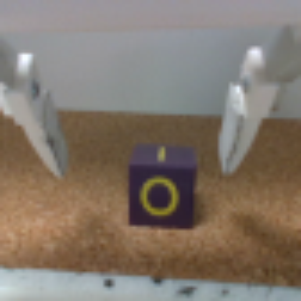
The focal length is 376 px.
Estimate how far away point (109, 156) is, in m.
0.310
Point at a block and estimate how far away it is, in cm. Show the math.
Position in the image: (159, 191)
Endpoints: (130, 186), (191, 186)
Size in pixels = 191 - 130 = 61 px
Real size ≈ 3.2 cm
Distance from the camera = focal length · real size / size in pixels = 376 · 3.2 / 61 = 19.7 cm
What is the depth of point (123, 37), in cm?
42.7
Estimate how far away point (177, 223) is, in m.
0.201
